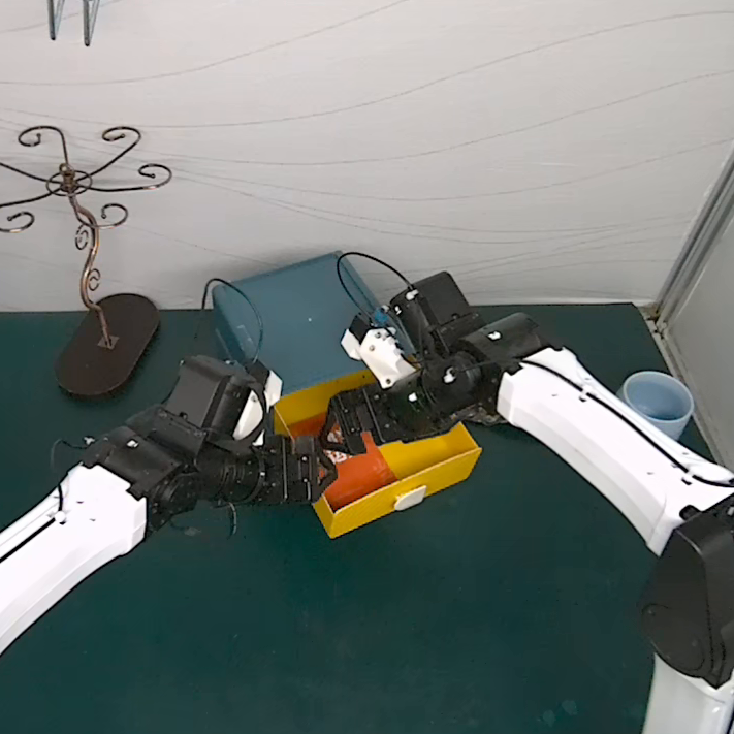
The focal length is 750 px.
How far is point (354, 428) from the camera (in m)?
0.777
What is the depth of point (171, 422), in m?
0.639
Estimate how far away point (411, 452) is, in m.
0.891
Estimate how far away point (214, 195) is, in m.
1.110
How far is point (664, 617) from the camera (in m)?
0.527
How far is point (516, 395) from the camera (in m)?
0.611
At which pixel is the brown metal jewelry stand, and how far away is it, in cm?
(112, 334), 117.0 cm
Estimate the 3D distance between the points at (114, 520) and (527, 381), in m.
0.340
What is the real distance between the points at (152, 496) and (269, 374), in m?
0.245
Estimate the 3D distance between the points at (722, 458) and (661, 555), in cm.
73.9
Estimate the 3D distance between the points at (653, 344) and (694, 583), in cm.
82.6
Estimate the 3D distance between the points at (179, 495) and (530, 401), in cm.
28.7
